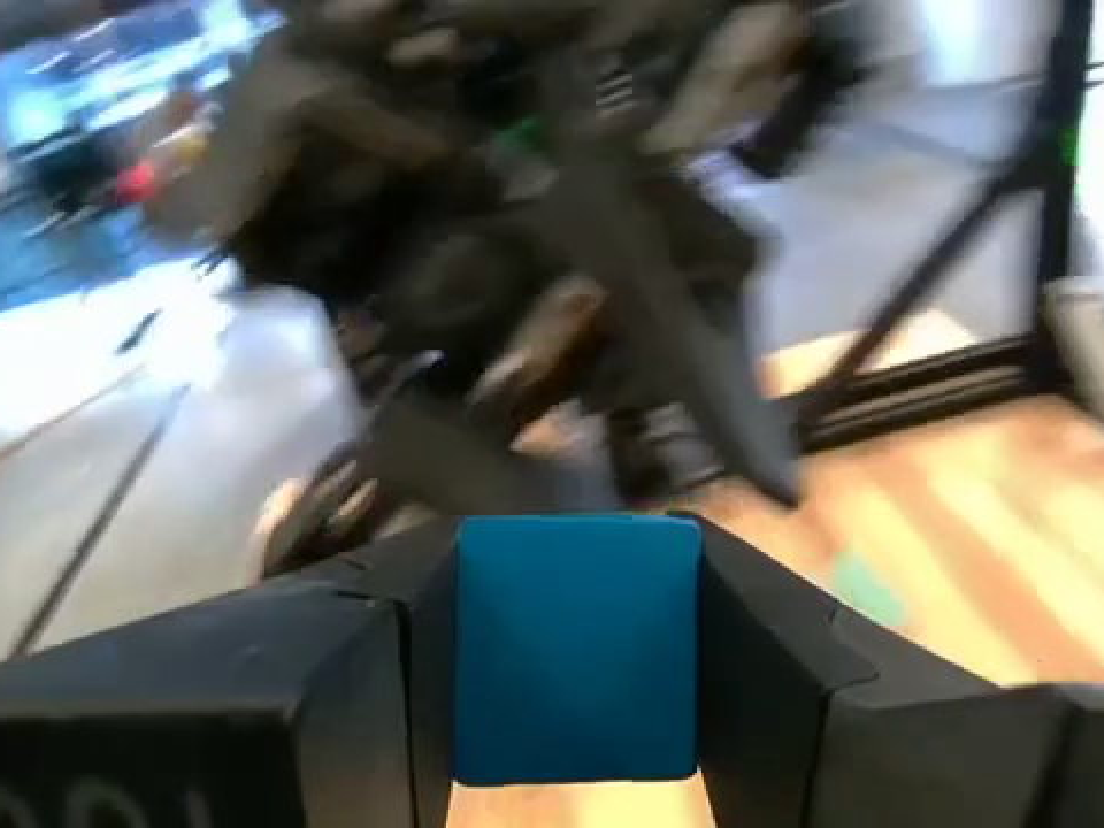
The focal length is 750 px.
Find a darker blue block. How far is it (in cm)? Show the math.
Pixel: (578, 645)
Edges: (578, 518), (578, 783)
Span in pixels = 783 - 518 = 265 px
Physical span ≈ 3.1 cm
Distance = focal length · physical span / span in pixels = 750 · 3.1 / 265 = 8.8 cm
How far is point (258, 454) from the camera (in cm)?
285.9
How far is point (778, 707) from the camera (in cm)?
6.9
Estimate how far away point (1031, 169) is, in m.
0.563
